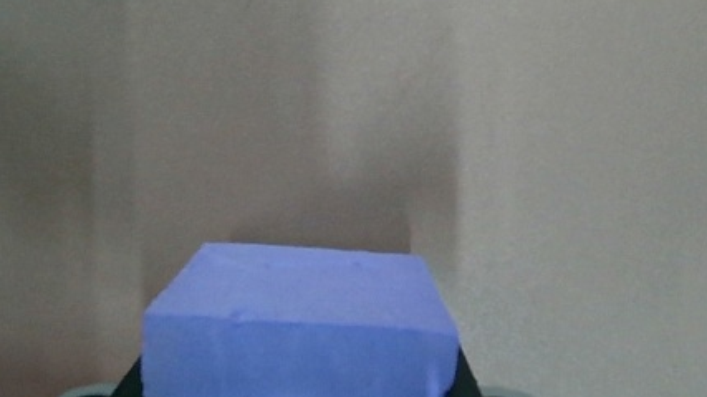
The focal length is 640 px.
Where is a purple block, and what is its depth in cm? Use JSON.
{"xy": [300, 366], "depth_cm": 11.9}
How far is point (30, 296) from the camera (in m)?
0.177
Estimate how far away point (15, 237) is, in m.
0.175
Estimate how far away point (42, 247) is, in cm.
17.6
